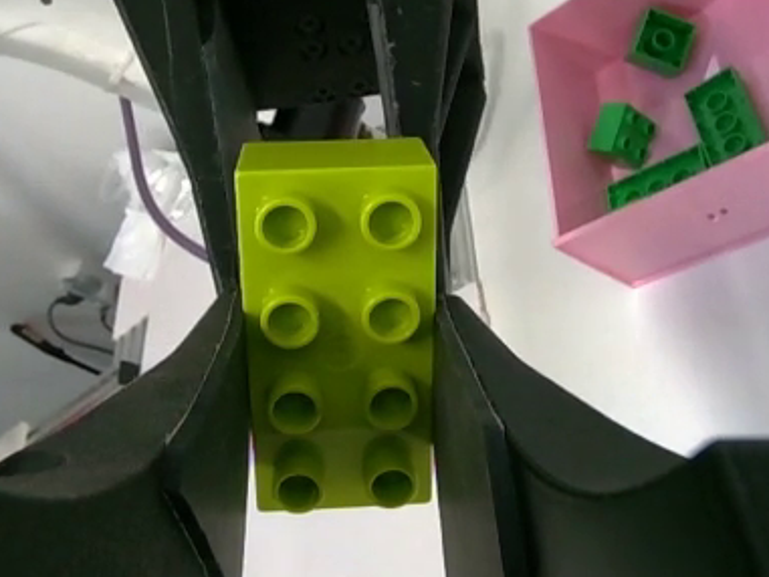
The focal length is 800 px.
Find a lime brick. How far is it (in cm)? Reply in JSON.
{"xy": [338, 214], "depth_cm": 12.5}
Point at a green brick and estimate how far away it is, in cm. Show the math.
Position in the image: (665, 37)
Endpoints: (652, 71), (674, 17)
Size in the image = √((674 - 652)² + (71 - 17)²) = 58 px
Actual size ≈ 3.7 cm
Depth = focal length × actual size / size in the image = 800 × 3.7 / 58 = 51.0 cm
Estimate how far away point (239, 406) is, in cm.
11.3
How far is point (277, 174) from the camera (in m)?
0.12
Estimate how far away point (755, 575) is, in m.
0.04
